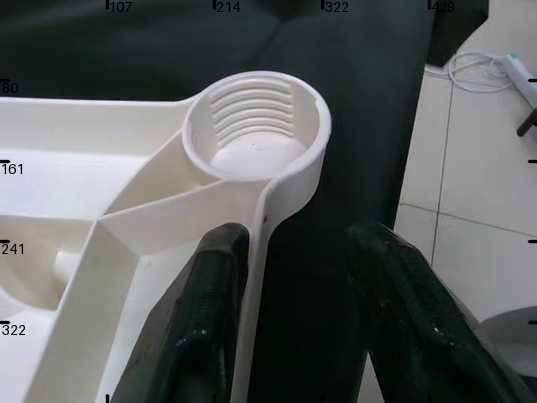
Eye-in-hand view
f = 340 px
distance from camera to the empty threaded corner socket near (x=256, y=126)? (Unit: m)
0.167 m
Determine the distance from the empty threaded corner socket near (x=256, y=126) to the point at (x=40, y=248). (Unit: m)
0.108 m
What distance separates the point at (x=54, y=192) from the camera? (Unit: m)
0.166 m
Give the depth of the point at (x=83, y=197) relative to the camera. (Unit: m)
0.164 m
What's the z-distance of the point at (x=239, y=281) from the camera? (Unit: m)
0.077 m
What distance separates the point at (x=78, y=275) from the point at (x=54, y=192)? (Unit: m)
0.071 m
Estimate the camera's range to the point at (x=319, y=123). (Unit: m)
0.143 m
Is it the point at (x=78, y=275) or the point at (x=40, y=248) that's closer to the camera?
the point at (x=78, y=275)
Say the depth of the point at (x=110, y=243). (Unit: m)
0.131 m
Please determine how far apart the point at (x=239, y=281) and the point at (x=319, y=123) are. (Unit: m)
0.087 m
